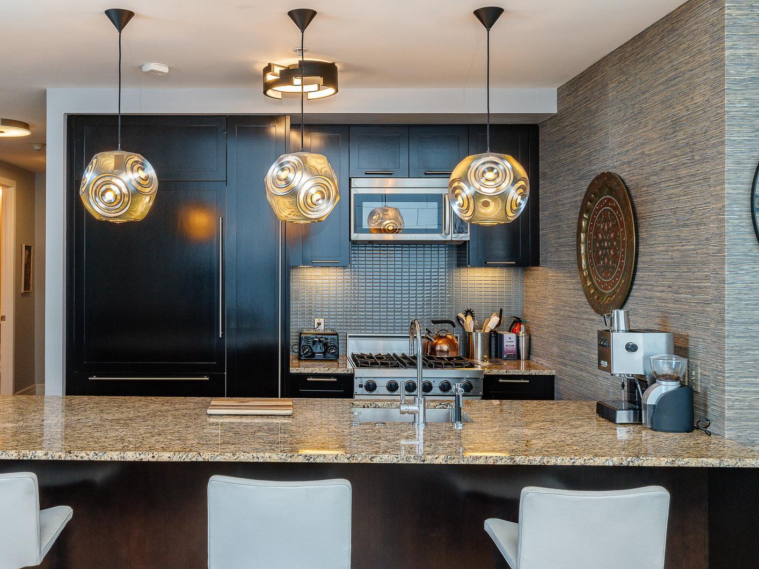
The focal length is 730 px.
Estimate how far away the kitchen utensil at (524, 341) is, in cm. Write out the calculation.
Edges: (524, 323), (524, 360)
Real size ≈ 24.8 cm
Size in pixels = 360 − 323 = 37 px
Depth = focal length × real size ÷ size in pixels = 730 × 24.8 ÷ 37 = 489.3 cm
